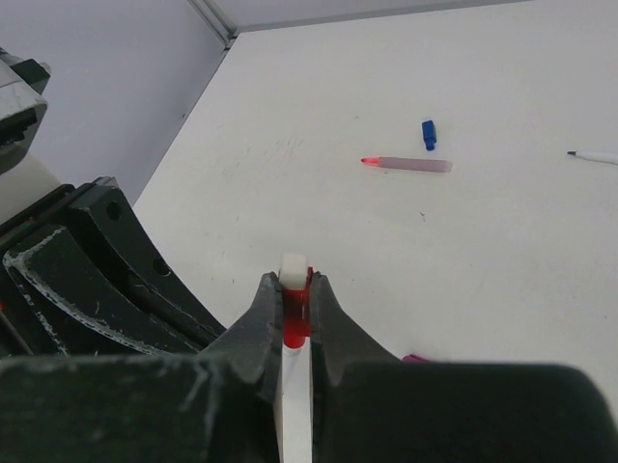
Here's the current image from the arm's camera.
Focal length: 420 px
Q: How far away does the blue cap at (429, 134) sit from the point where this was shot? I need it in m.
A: Around 0.449 m
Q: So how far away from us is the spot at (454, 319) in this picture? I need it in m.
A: Around 0.361 m
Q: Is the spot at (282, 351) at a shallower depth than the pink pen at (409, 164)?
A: Yes
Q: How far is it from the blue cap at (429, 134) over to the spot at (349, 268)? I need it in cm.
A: Around 16.8 cm
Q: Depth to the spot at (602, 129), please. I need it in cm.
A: Around 37.3 cm
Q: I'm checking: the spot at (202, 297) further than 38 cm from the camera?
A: Yes
